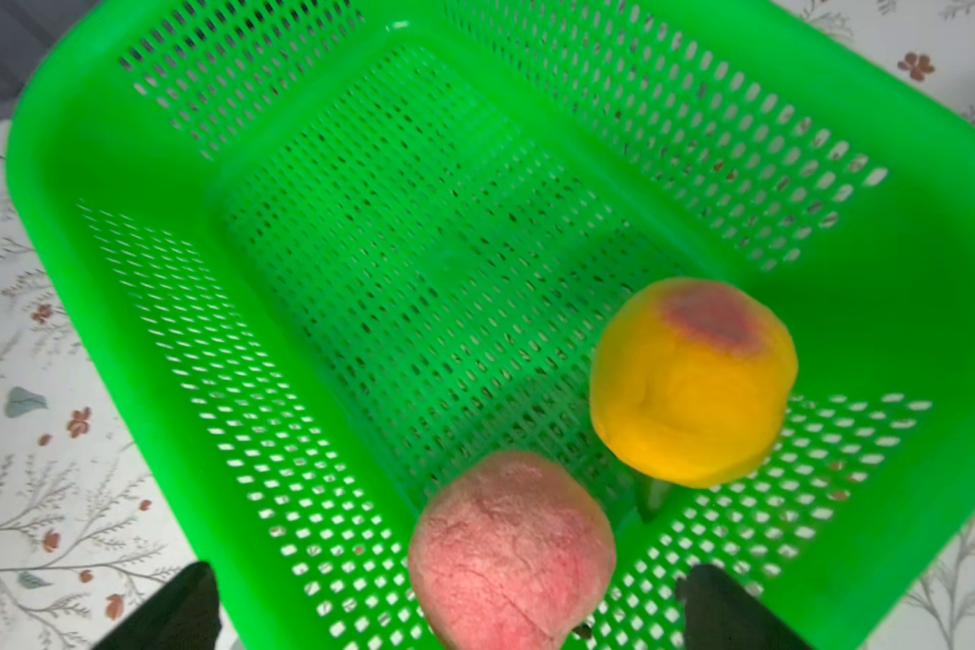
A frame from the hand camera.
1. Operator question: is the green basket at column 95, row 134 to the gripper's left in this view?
yes
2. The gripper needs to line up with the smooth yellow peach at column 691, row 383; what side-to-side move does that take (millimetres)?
Roughly 78 millimetres to the right.
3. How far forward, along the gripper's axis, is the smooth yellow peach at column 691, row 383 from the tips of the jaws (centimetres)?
It's 7.6 centimetres.
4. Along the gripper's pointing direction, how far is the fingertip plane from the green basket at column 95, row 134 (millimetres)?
195 millimetres from the fingertips.
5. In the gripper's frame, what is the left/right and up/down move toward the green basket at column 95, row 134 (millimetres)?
Move the gripper 185 millimetres to the left and 52 millimetres up.
